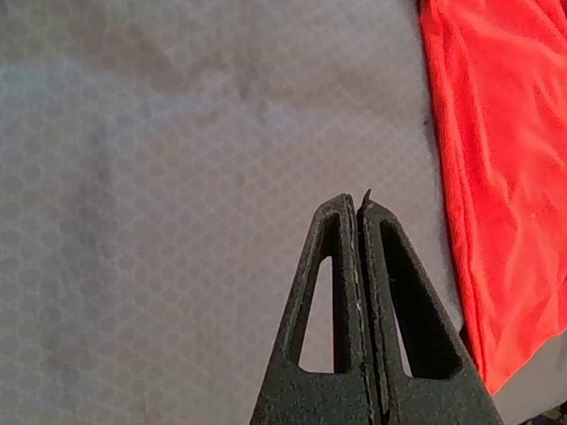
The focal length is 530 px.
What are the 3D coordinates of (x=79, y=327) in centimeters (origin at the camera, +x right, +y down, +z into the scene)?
(-7.2, 4.0, 18.7)

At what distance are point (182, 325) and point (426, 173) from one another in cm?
16.6

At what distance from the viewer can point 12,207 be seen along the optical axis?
0.174m

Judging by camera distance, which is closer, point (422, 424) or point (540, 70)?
point (422, 424)

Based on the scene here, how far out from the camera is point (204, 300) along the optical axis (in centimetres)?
21.6

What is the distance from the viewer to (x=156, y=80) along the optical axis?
202 mm

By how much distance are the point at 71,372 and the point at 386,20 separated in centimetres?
22.1

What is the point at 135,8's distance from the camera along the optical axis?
19.5 cm

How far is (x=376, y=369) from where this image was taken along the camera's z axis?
84 millimetres

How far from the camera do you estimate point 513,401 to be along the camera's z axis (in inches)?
15.83

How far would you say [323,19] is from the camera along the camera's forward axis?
25.0cm

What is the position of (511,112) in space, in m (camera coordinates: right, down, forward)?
(0.145, -0.064, 0.330)

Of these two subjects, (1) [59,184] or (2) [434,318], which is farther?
(1) [59,184]

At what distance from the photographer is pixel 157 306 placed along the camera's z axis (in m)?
0.204

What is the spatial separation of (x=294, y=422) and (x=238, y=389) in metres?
0.160

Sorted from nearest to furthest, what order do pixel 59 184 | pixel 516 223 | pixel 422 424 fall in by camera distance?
pixel 422 424
pixel 59 184
pixel 516 223

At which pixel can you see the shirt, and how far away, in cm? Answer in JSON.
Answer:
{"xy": [518, 135], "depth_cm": 33.6}

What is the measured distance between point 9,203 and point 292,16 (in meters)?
0.142
